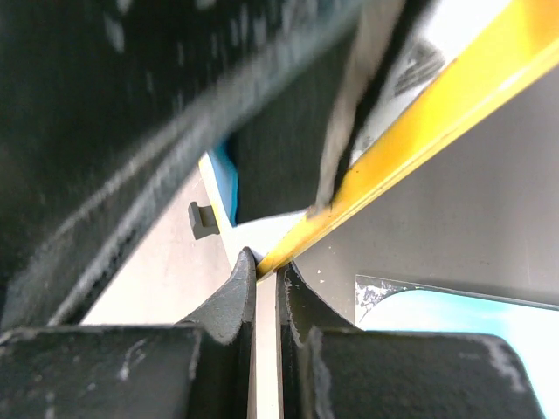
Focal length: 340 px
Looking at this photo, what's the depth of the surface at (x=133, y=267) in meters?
0.306m
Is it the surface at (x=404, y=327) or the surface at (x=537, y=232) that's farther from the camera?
the surface at (x=404, y=327)
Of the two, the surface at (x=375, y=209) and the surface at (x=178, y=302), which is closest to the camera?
the surface at (x=375, y=209)
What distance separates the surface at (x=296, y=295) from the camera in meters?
0.098m
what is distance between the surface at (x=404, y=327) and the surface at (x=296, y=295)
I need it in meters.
0.079m
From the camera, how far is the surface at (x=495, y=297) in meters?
0.131m
